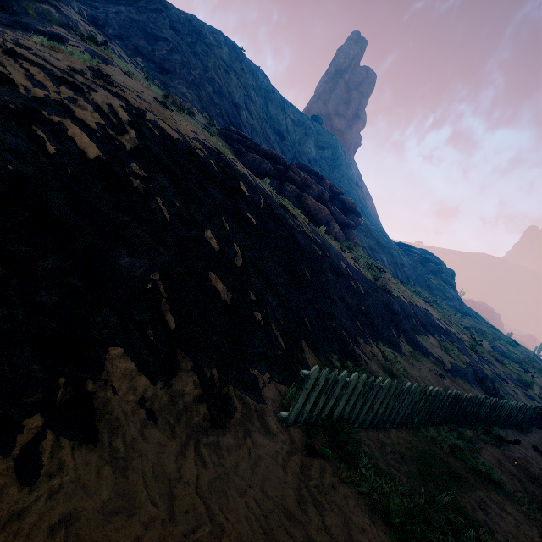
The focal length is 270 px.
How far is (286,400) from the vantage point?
4.38 metres

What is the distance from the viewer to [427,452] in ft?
17.4

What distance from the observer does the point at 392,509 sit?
131 inches

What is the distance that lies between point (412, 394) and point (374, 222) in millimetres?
60988

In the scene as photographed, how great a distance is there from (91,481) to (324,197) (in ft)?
66.2

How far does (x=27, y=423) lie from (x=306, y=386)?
10.1 ft

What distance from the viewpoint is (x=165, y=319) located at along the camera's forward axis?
142 inches

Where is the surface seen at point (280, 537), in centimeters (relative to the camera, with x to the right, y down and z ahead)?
(9, 243, 247)

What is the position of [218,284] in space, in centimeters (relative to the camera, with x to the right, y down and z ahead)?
(-96, 26, 500)

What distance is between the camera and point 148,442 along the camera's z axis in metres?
2.59

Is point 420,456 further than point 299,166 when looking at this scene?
No

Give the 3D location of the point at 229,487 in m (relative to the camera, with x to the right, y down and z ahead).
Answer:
(-0.42, 2.18, 2.73)

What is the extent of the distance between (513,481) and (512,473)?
1.62 feet

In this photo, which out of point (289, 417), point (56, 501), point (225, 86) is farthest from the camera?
point (225, 86)

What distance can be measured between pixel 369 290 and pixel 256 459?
471 inches

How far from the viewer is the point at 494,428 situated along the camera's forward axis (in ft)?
28.3

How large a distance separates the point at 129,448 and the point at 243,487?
1219 mm

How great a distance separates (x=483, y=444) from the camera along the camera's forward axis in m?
7.14

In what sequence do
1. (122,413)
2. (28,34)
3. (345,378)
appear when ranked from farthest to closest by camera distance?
1. (28,34)
2. (345,378)
3. (122,413)

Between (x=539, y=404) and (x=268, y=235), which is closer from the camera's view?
(x=268, y=235)

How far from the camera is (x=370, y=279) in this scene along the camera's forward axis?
15.1 m

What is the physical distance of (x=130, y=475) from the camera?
2303mm
